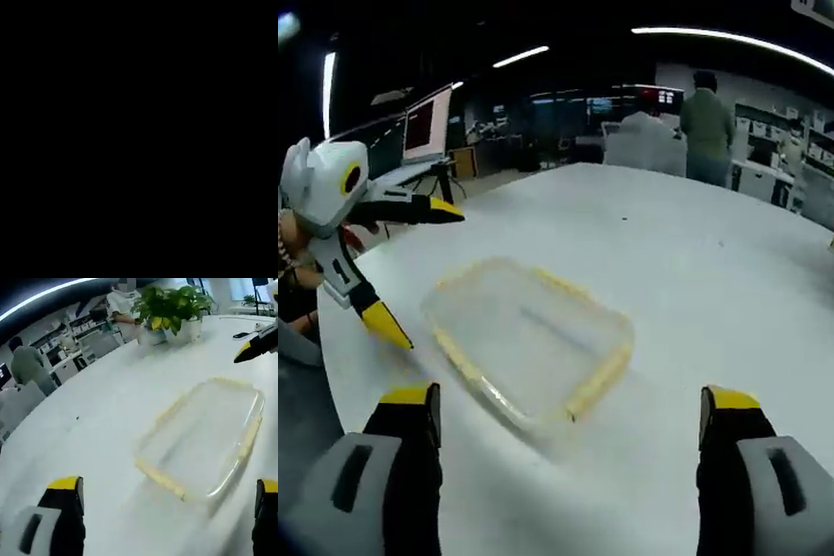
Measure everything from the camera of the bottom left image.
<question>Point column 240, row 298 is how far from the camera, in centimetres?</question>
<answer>270.5 centimetres</answer>
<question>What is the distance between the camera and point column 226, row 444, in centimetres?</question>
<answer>19.7 centimetres</answer>
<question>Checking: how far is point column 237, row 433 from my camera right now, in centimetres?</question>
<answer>20.1 centimetres</answer>
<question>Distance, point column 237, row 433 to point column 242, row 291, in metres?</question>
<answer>5.312 metres</answer>
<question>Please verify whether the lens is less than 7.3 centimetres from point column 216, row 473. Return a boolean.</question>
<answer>false</answer>
